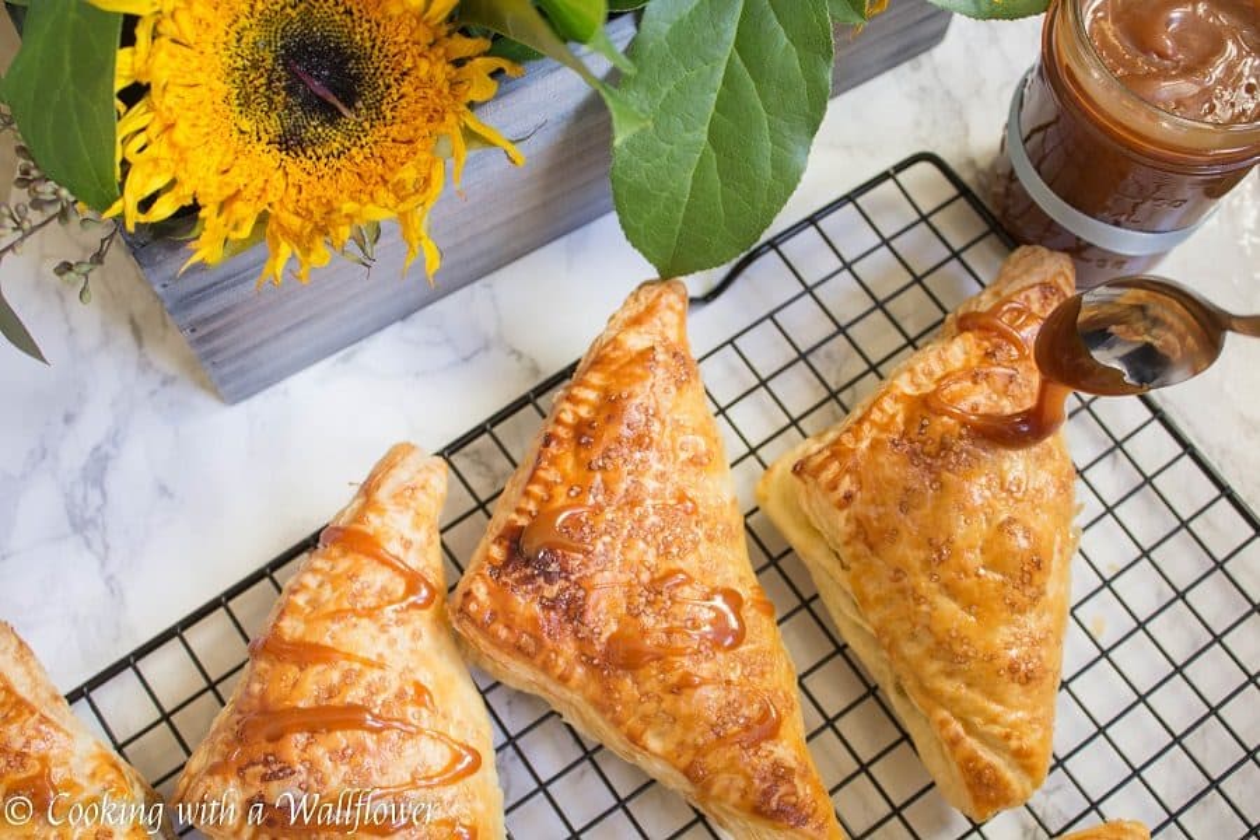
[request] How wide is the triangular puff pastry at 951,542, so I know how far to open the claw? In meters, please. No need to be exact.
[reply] 0.08m
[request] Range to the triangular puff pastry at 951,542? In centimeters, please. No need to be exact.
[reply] 56cm
